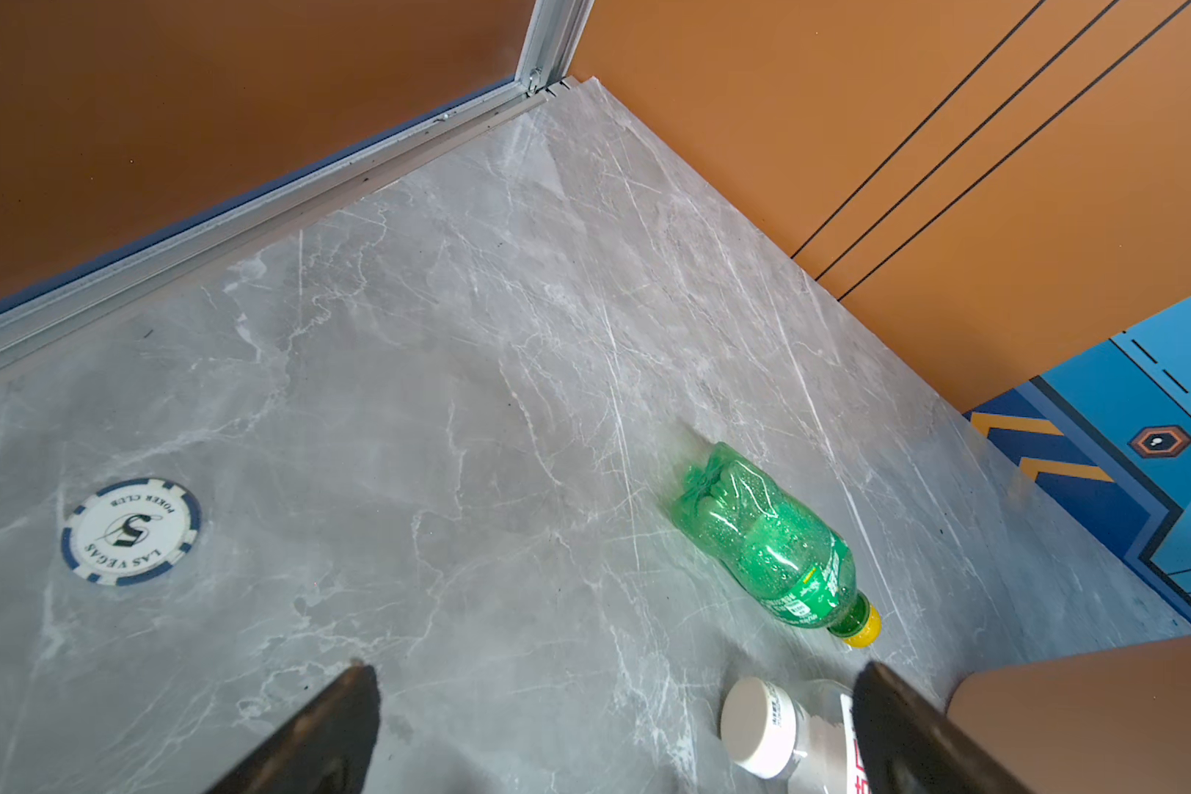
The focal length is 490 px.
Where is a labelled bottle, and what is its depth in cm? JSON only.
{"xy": [784, 733], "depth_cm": 24.2}
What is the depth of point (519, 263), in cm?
36.1
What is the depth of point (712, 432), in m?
0.38
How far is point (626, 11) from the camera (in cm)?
49.4
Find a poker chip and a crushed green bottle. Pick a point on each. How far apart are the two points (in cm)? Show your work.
Poker chip: pixel (129, 531), depth ≈ 19.6 cm
Crushed green bottle: pixel (779, 550), depth ≈ 28.0 cm
Difference across the image ≈ 28.7 cm
Depth difference = 28.0 - 19.6 = 8.4 cm
Total distance = √(difference across the image² + depth difference²) = √(28.7² + 8.4²) = 29.9 cm
